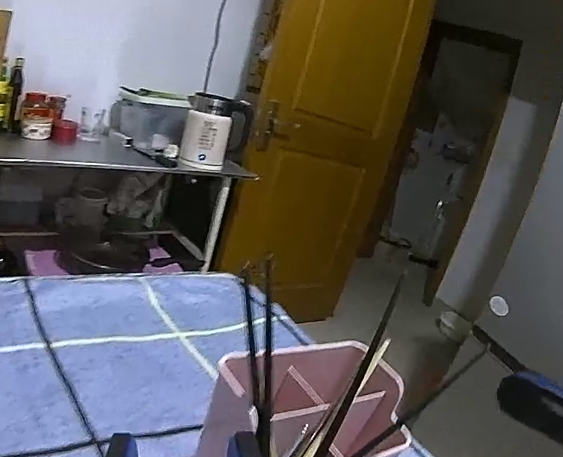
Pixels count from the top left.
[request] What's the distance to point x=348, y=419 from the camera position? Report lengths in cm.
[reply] Around 34.3 cm.
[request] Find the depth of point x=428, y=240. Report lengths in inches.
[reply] 160.9 in.
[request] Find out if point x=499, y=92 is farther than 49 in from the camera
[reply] yes
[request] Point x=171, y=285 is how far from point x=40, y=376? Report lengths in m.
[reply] Roughly 0.281 m.
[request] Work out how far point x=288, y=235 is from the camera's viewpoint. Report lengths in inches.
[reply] Somewhere near 75.7 in.
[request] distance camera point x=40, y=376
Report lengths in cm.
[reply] That's 39.1 cm.
